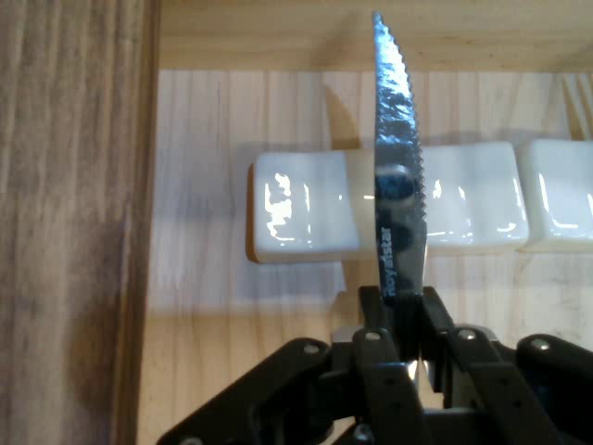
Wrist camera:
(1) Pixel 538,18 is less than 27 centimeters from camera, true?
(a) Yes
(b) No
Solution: (a)
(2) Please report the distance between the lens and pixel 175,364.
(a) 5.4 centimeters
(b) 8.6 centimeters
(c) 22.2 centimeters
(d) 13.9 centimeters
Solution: (c)
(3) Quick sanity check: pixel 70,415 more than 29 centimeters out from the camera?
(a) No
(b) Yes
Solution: (a)
